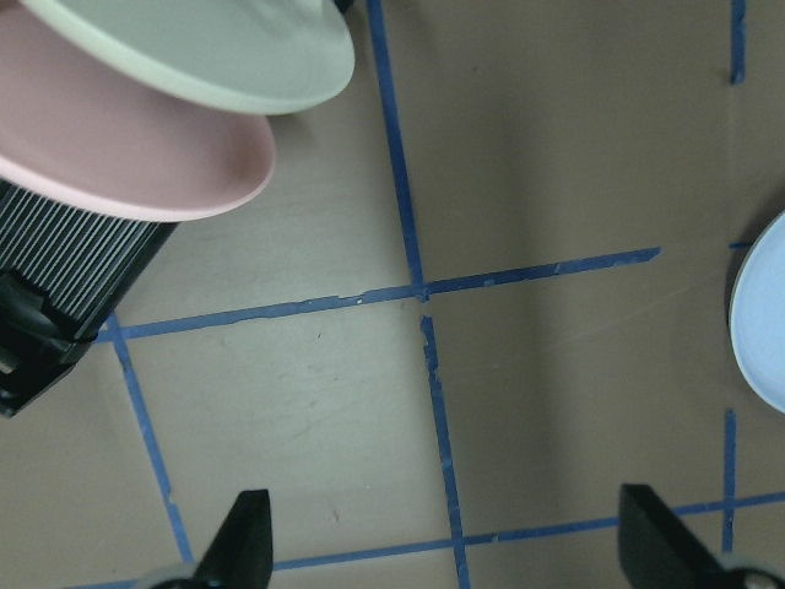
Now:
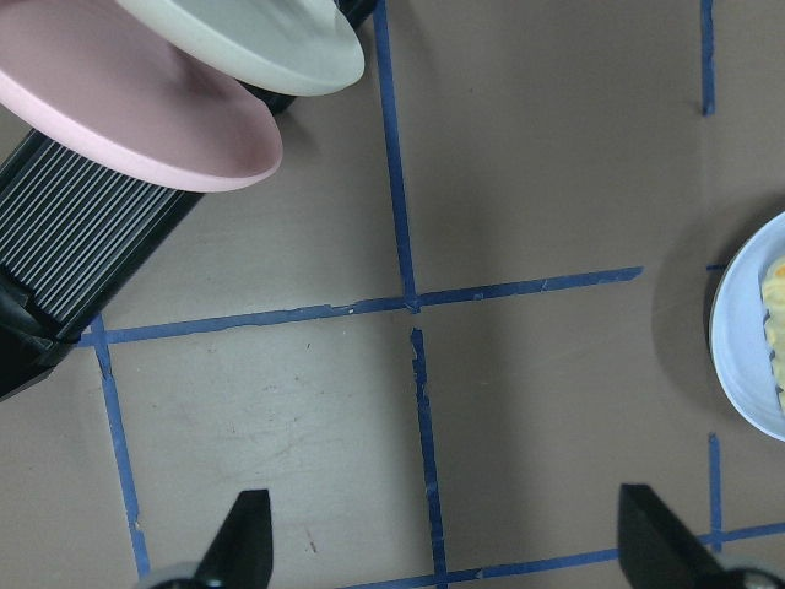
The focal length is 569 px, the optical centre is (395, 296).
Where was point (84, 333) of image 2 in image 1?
[100, 330]
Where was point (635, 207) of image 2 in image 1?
[656, 185]
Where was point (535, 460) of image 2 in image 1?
[547, 437]
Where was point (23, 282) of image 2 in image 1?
[36, 285]
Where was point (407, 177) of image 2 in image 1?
[411, 163]
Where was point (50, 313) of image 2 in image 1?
[66, 312]
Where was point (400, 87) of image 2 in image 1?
[400, 67]
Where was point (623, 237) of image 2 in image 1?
[642, 217]
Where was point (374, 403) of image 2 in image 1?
[386, 387]
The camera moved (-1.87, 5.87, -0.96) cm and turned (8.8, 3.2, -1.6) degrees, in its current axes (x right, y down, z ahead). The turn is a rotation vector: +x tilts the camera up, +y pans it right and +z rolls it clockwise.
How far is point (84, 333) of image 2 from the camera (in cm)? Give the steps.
In image 1: (100, 330)
Lens distortion: small
With the camera's turn undone = (100, 330) rotated by (-8.8, -3.2, 1.6) degrees = (50, 413)
Shift in y = 413 - 333 = 80 px
Pixels from centre = 413 - 296 = 117 px
Depth = (focal length * move down - pixels from centre * move ahead) / shift = (569 * 5.87 - 117 * (-0.96)) / 80 = (3340.03 - (-112.32)) / 80 = 3452.35 / 80 = 43.2 cm
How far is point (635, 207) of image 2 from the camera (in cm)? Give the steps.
In image 1: (656, 185)
Lens distortion: small
With the camera's turn undone = (656, 185) rotated by (-8.8, -3.2, 1.6) degrees = (616, 282)
Shift in y = 282 - 207 = 75 px
Pixels from centre = 282 - 296 = -14 px
Depth = (focal length * move down - pixels from centre * move ahead) / shift = (569 * 5.87 - (-14) * (-0.96)) / 75 = (3340.03 - 13.44) / 75 = 3326.59 / 75 = 44.4 cm
